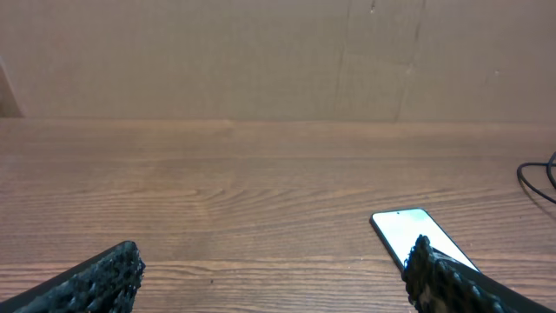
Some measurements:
how far left-right is the phone relative to the hand
a: 14.4 cm left b: 14.4 cm right
b
What is the remaining forward travel for the fingers to reach the phone?
a: 9.6 cm b: 19.7 cm c: 40.5 cm
b
